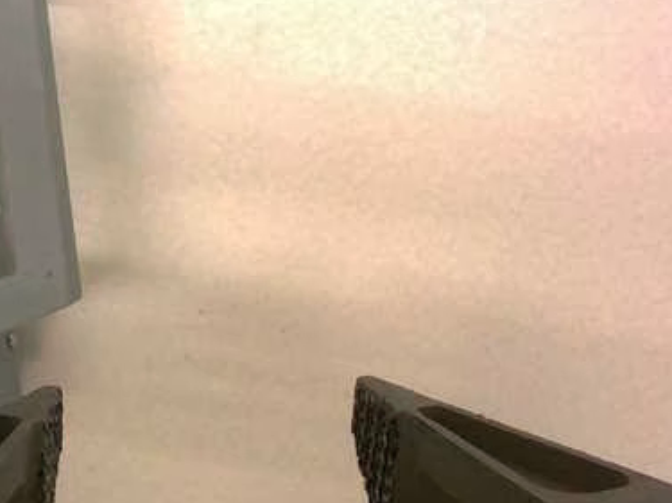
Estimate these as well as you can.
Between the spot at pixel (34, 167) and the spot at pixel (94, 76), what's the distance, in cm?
around 8.9 cm
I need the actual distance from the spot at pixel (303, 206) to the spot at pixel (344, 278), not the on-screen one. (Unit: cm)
around 3.2 cm
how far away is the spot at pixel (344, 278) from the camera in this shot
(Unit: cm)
around 30.4 cm
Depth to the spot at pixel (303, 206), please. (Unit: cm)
around 30.1 cm
